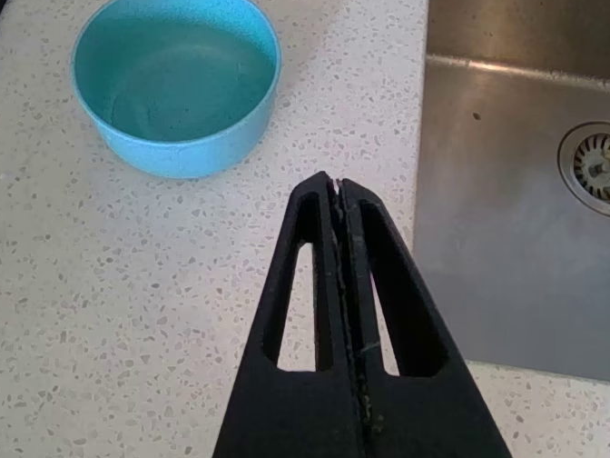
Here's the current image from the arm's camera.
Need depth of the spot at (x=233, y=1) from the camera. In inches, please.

13.8 inches

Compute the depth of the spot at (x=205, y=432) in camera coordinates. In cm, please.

30.1 centimeters

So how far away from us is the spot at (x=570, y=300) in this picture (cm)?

48.3 centimeters

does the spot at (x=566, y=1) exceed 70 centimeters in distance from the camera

no

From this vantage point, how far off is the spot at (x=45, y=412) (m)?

0.302 meters

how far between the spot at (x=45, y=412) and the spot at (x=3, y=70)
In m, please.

0.233 meters

